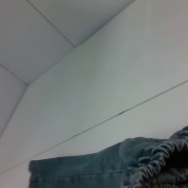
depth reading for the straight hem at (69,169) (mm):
482
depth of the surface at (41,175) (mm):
544
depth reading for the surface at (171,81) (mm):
453
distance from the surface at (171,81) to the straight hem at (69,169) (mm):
256
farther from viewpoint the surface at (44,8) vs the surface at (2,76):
surface at (2,76)
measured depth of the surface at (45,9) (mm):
972
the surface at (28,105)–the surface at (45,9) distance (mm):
401
